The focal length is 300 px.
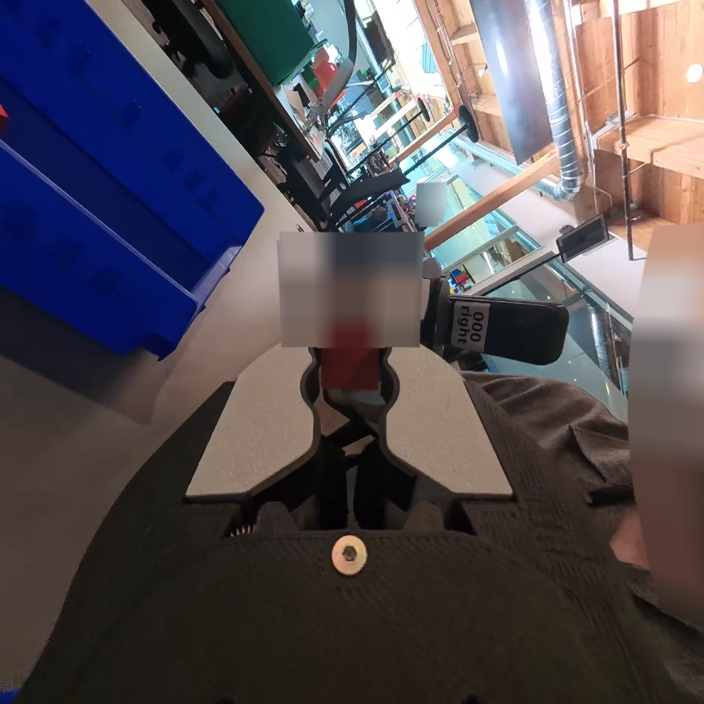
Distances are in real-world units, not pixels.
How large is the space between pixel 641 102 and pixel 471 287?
2.505 m

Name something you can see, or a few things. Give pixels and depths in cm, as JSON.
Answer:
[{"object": "pale table", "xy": [76, 438], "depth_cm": 18.9}]

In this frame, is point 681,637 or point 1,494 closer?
point 1,494

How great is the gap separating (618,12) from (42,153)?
3.852 metres

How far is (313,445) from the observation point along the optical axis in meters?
0.073

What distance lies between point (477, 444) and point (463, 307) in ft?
0.620

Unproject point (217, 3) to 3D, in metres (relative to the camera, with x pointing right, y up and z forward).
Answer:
(-0.589, 1.526, 1.295)

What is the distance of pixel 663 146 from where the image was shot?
107.83 inches

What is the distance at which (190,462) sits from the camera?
2.72 inches

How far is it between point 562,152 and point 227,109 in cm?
356.4

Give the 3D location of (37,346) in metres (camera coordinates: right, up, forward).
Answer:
(-0.208, 0.004, 0.195)

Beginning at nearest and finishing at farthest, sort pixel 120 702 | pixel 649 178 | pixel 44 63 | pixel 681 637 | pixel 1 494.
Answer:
pixel 120 702 → pixel 1 494 → pixel 681 637 → pixel 44 63 → pixel 649 178

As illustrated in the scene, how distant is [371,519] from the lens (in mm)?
385

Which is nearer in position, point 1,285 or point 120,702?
point 120,702

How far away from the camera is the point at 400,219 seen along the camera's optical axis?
10.816 ft

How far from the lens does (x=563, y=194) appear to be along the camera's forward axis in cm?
376.1

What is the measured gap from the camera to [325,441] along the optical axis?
52.9 cm

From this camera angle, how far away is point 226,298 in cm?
37.7
